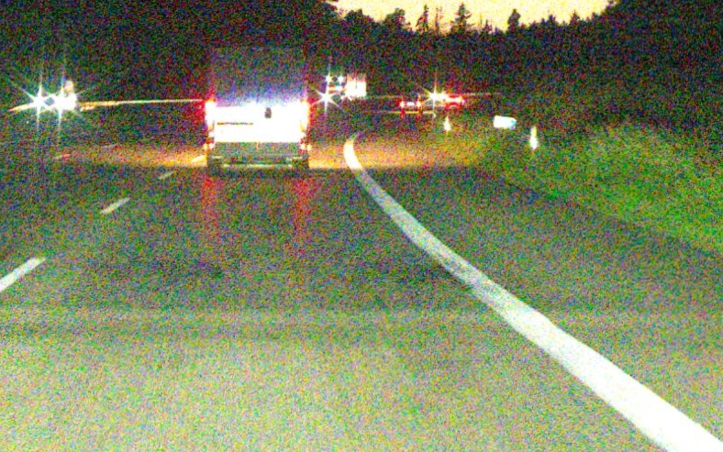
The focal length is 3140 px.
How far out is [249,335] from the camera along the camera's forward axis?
18759 mm

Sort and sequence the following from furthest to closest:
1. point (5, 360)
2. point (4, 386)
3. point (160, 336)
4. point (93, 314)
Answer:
point (93, 314), point (160, 336), point (5, 360), point (4, 386)

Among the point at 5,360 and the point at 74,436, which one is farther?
the point at 5,360

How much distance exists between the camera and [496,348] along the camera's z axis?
1819cm

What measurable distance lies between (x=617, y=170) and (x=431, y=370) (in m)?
32.1

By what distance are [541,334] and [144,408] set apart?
520 centimetres

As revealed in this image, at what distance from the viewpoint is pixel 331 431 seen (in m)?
13.7

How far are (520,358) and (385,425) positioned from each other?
11.5 feet

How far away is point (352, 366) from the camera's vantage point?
55.4 feet

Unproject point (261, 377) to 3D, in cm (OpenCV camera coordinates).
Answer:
(-52, 78, 1624)

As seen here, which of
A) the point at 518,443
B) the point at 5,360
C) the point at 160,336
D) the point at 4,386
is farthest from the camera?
the point at 160,336

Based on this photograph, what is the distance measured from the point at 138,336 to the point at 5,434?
5.16 metres

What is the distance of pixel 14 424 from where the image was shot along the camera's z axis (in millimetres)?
13839

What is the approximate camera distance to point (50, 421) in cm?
1399

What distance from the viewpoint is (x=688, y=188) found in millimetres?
39799

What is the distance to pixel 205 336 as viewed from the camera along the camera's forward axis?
61.2 feet

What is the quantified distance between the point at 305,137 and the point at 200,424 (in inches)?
1804

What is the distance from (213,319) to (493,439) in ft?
22.8

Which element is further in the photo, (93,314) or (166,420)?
(93,314)

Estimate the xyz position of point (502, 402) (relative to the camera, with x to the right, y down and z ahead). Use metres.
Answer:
(0.67, 0.84, 15.12)

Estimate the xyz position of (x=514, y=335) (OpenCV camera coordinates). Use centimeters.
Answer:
(92, 65, 1902)

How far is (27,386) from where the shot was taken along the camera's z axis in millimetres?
15618

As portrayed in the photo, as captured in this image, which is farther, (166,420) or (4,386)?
(4,386)
